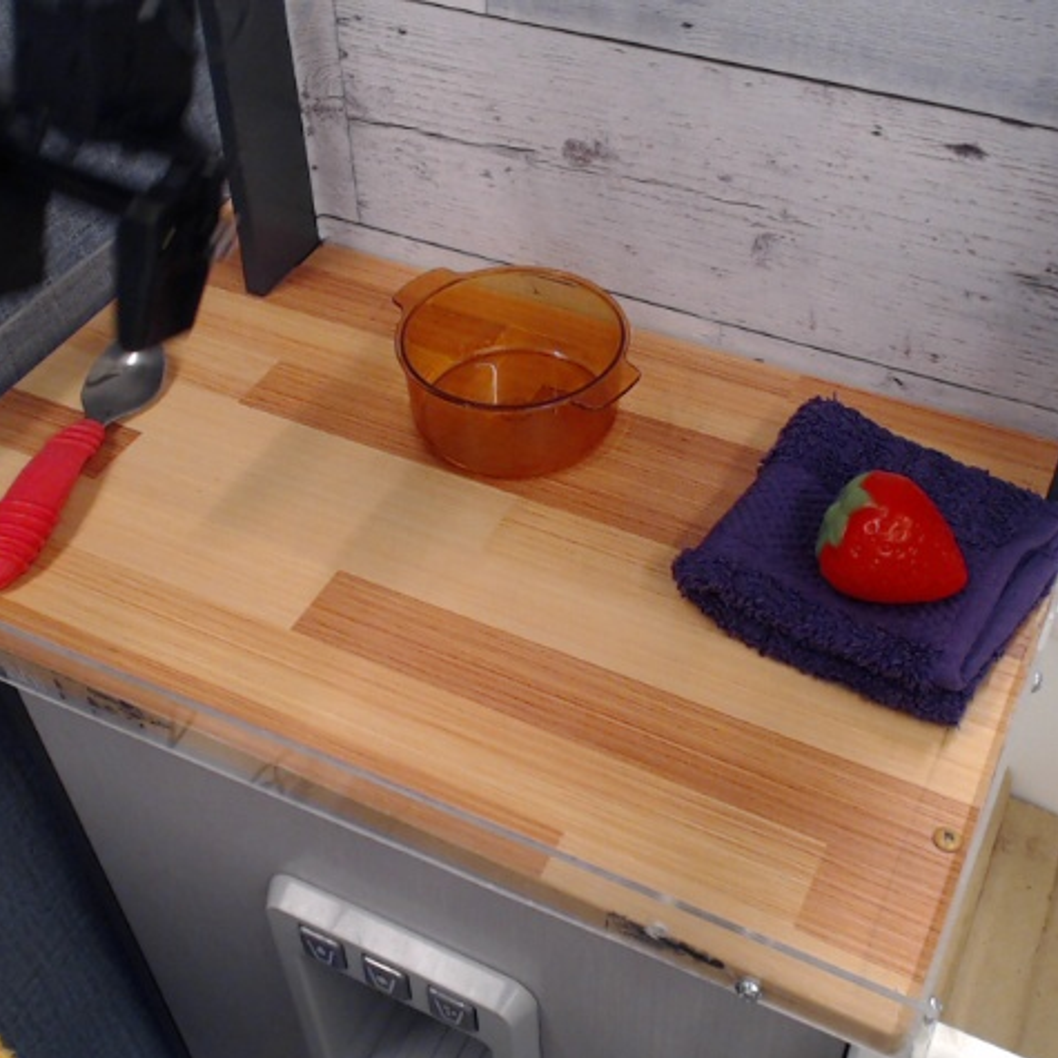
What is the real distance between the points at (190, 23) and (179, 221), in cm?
6.1
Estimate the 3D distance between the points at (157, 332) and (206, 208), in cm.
4.7
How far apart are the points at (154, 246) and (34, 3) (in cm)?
6.8
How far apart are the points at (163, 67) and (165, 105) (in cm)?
1.1
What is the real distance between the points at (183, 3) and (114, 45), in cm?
2.9
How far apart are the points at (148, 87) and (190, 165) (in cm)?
3.6
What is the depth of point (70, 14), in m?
0.35
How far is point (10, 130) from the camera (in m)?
0.40
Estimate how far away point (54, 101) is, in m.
0.37
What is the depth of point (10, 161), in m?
0.39
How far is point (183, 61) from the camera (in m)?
0.39
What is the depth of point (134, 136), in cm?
37.0
